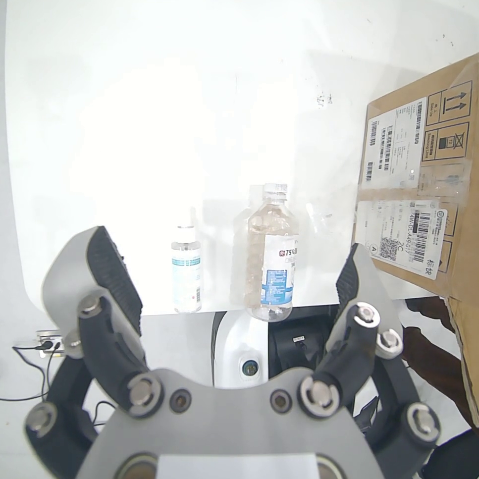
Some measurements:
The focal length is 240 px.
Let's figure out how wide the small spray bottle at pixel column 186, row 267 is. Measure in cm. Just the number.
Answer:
3.7
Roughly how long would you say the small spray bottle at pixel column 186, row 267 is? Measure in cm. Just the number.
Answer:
13.1
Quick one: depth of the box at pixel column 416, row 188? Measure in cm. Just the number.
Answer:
26.3
